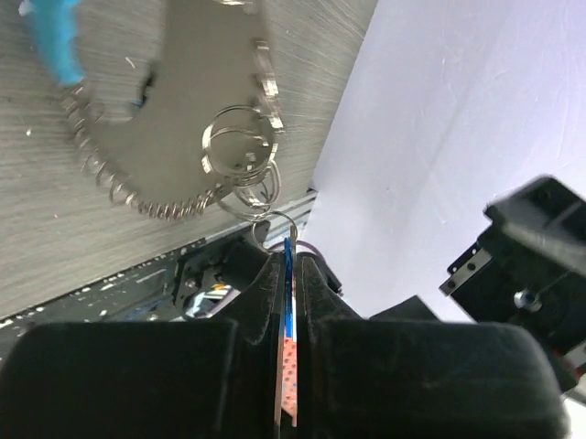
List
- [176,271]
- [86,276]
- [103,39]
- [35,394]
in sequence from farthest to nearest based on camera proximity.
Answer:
[176,271]
[86,276]
[103,39]
[35,394]

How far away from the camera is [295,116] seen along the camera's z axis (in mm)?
495

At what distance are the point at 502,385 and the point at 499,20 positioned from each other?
0.683m

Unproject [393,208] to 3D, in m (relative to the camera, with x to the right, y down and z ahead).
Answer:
(0.193, -0.024, 0.693)

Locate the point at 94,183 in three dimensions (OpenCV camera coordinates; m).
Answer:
(-0.140, -0.027, 0.251)

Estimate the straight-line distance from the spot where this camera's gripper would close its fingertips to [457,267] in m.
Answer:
0.163

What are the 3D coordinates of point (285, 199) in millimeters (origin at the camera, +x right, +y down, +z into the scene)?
(-13, -36, 607)

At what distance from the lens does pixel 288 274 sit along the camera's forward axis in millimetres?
129

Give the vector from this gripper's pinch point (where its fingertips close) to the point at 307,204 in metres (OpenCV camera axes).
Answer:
(0.031, -0.051, 0.584)

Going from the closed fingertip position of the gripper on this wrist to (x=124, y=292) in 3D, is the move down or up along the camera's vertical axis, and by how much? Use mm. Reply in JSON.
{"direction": "down", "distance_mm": 50}

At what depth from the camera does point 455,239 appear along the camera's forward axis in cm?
65.7

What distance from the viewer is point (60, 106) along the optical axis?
20.6 cm

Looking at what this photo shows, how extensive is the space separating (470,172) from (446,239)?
0.422ft

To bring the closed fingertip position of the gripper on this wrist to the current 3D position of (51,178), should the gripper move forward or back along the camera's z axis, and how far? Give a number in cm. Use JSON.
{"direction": "forward", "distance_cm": 7.1}

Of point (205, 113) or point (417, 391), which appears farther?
point (205, 113)

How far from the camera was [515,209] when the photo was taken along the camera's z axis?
0.587 ft

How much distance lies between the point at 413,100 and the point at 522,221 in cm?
51.2

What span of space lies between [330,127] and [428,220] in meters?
0.253

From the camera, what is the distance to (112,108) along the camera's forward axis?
0.236m

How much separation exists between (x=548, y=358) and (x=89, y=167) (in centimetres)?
32.4

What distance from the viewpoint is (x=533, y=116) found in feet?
1.840

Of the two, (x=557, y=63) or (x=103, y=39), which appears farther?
(x=557, y=63)

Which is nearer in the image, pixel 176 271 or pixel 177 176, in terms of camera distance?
pixel 177 176

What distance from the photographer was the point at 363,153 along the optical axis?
0.689 m

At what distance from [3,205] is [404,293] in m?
0.672

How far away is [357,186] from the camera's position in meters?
0.711

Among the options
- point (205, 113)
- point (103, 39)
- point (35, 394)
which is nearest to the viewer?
point (35, 394)
